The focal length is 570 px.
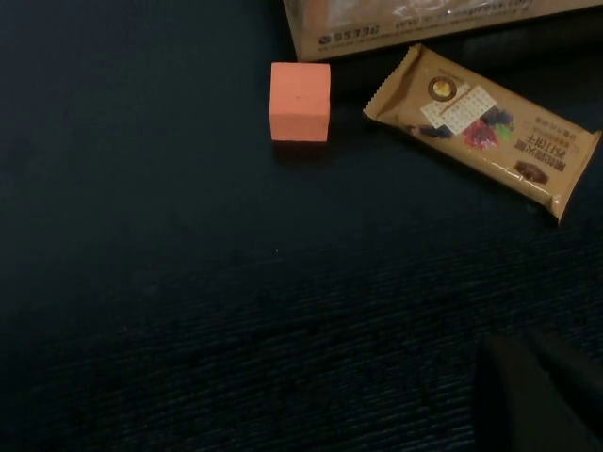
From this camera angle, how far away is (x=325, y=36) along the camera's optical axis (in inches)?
13.70

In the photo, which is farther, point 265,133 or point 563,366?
point 265,133

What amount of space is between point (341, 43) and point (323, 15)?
0.04 metres

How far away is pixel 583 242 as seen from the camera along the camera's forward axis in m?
0.34

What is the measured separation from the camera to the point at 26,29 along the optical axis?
390mm

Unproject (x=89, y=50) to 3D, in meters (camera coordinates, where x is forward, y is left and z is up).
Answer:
(0.384, 0.140, 0.123)

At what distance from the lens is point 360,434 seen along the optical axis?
0.31 m

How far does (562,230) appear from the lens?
1.134 feet

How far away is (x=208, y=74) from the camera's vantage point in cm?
37.9

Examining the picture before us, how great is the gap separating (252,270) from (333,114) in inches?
4.55

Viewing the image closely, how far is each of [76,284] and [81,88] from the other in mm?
132

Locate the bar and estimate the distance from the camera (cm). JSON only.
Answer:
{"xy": [482, 127], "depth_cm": 34.8}

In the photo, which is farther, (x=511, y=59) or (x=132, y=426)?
(x=511, y=59)

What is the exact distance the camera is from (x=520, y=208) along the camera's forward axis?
1.148 feet

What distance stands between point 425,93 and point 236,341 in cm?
19.0

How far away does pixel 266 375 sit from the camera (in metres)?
0.32

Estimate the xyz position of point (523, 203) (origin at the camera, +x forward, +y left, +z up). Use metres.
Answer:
(0.351, -0.138, 0.018)

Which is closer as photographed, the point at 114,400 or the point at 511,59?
the point at 114,400
